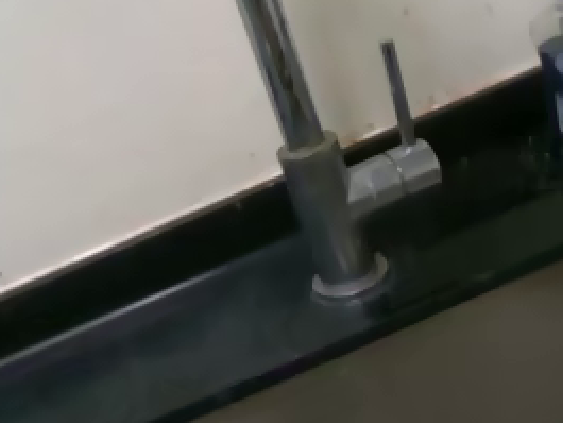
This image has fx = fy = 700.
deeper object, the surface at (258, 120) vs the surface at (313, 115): surface at (258, 120)
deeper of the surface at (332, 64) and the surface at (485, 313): surface at (332, 64)
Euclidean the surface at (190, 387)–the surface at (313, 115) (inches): 5.9
